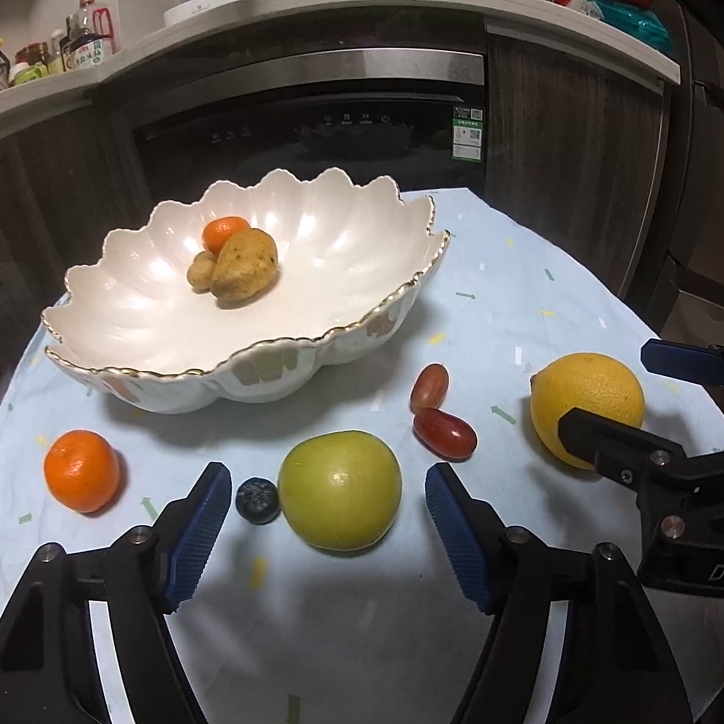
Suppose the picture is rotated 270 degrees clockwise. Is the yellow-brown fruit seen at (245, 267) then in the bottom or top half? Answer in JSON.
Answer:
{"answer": "bottom"}
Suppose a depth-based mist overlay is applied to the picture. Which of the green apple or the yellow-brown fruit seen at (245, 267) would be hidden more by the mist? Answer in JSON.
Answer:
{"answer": "the yellow-brown fruit"}
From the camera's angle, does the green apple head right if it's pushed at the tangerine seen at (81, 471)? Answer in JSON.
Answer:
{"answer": "no"}
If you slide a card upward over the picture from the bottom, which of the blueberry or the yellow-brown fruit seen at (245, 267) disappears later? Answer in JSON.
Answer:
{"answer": "the yellow-brown fruit"}
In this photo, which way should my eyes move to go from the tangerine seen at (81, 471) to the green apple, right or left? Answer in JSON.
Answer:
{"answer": "right"}
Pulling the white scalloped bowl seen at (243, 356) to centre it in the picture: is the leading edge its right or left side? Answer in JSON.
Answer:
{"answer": "right"}
